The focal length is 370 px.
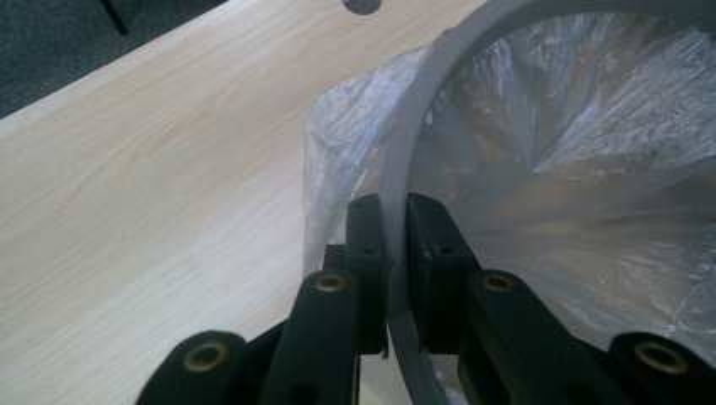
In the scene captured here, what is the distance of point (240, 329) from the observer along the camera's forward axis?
1.116 feet

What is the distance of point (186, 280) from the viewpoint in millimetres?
347

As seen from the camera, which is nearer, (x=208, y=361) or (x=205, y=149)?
(x=208, y=361)

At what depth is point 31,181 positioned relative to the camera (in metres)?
0.356

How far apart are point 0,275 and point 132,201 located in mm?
127

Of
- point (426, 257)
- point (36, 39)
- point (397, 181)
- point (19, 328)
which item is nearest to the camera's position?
point (426, 257)

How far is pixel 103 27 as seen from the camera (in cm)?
114.3

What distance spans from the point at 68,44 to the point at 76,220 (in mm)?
1112

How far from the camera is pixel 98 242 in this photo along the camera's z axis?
0.348 meters

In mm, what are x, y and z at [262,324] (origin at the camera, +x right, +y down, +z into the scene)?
(-90, 115, 343)

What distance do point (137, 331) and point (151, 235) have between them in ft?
0.291

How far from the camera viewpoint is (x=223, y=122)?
1.285 feet

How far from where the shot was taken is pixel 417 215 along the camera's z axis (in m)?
0.097

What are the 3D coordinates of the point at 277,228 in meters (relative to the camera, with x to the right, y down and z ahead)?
(-0.081, 0.026, 0.368)

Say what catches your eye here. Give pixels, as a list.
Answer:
- ring [407, 159]
- crinkled bag [583, 144]

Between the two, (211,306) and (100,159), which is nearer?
(211,306)

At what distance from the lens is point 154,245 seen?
352 mm

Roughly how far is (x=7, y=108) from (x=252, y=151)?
114.8 cm
